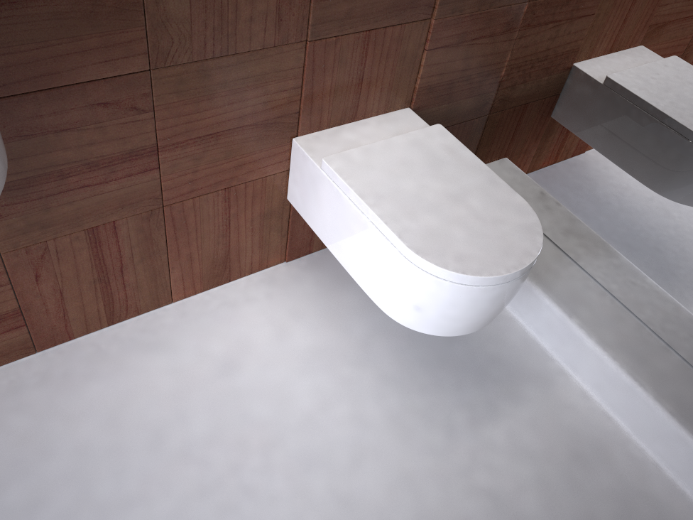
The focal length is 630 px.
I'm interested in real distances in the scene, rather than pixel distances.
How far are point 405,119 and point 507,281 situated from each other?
0.52 meters

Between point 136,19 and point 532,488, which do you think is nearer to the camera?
point 136,19

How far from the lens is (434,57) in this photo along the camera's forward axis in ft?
4.78

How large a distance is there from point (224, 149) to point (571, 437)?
100 centimetres

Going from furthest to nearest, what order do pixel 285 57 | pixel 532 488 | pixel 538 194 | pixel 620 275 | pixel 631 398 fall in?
pixel 538 194
pixel 620 275
pixel 631 398
pixel 532 488
pixel 285 57

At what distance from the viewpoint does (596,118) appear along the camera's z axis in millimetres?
1457

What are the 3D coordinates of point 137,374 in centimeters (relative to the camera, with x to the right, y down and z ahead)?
(-46, 25, 139)

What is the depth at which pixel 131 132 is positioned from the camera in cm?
115

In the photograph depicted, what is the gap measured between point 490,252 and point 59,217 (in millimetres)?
814

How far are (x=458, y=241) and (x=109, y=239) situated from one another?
705 mm

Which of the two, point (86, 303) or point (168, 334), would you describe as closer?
point (86, 303)

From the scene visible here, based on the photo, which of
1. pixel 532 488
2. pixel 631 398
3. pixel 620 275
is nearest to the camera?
pixel 532 488

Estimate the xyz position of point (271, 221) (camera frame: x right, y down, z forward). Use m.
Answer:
(-0.18, -0.09, 1.54)

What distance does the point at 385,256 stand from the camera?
1222mm

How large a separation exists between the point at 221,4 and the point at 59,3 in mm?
264

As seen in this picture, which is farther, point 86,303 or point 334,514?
point 86,303

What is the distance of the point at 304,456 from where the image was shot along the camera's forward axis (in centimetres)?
132

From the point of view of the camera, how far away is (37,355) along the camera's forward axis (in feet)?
4.56

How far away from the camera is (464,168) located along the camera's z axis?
1.35 metres

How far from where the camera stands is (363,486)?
129 centimetres

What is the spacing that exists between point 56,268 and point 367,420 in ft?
2.39

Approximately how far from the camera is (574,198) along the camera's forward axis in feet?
5.20

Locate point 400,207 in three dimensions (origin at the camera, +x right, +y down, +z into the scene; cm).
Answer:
(10, -10, 123)
